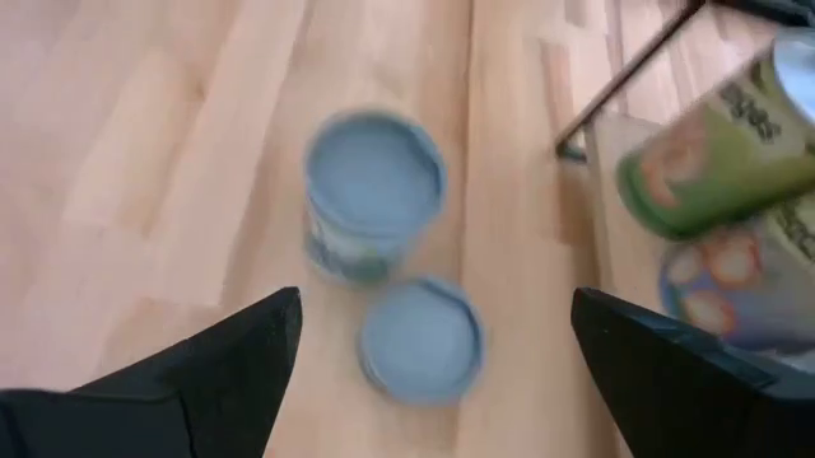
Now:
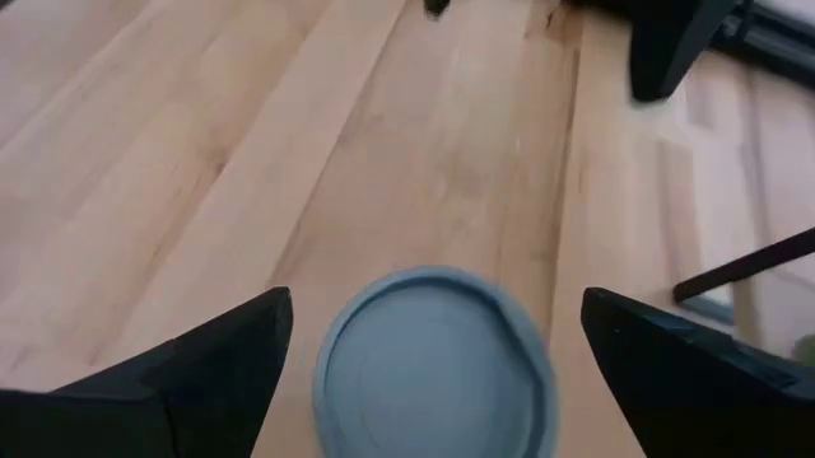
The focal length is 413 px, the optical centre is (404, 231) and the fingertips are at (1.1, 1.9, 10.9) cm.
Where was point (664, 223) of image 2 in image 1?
[547, 101]
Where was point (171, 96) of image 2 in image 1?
[149, 37]
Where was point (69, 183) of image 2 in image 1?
[86, 121]
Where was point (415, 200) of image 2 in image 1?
[356, 103]
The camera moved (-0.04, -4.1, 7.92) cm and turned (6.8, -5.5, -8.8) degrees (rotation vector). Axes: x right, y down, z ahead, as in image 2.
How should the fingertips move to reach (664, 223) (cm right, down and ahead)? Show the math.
Match in image 1: (547, 101)
Lens distortion: small
Corrected for the turn = (547, 101) rotated by (-6.8, 5.5, 8.8) degrees = (603, 175)
Parallax in x = 603 - 664 = -61 px
Pixels from centre = 603 - 404 = 199 px
Depth = (focal length * move right - pixels from centre * move ahead) / parallax = (413 * (-0.04) - 199 * 7.92) / (-61) = (-16.52 - 1576.08) / (-61) = -1592.6 / (-61) = 26.1 cm
Right of the camera = (x - centre x) * depth / focal length = (664 - 404) * 26.1 / 413 = 16.4 cm
Down from the camera = (y - centre y) * depth / focal length = (223 - 231) * 26.1 / 413 = -0.5 cm
Offset = (right, down, depth) - fingertips = (16.4, -0.5, 26.1) - (1.1, 1.9, 10.9) = (15.3, -2.4, 15.2) cm
Is that point where the fingertips would close? no
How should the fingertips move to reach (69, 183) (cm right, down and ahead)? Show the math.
Match in image 1: (86, 121)
Lens distortion: small
Corrected for the turn = (86, 121) rotated by (-6.8, 5.5, 8.8) degrees = (167, 137)
Parallax in x = 167 - 69 = 98 px
Pixels from centre = 167 - 404 = -237 px
Depth = (focal length * move right - pixels from centre * move ahead) / parallax = (413 * (-0.04) - (-237) * 7.92) / 98 = (-16.52 - (-1877.04)) / 98 = 1860.52 / 98 = 19.0 cm
Right of the camera ≈ -15.6 cm
Down from the camera ≈ -2.2 cm
Offset = (right, down, depth) - fingertips = (-15.6, -2.2, 19.0) - (1.1, 1.9, 10.9) = (-16.7, -4.1, 8.1) cm
Is that point where the fingertips would close? no
